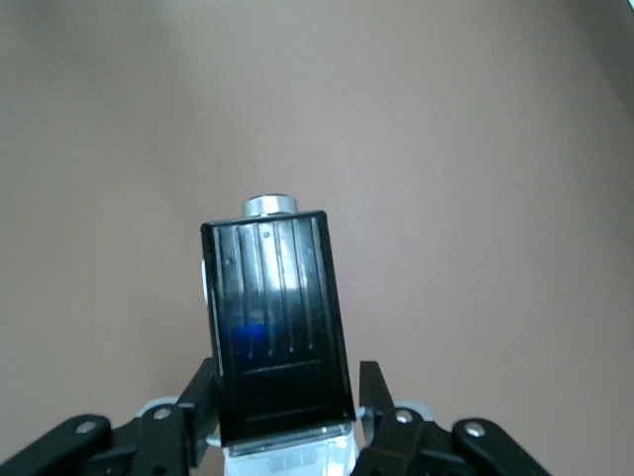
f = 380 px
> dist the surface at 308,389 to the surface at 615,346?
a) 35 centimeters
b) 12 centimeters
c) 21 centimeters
a) 35 centimeters
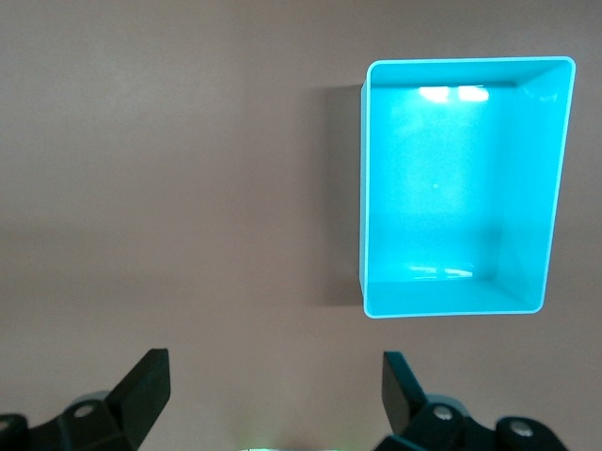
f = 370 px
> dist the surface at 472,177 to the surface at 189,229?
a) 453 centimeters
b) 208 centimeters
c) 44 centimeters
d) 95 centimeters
c) 44 centimeters
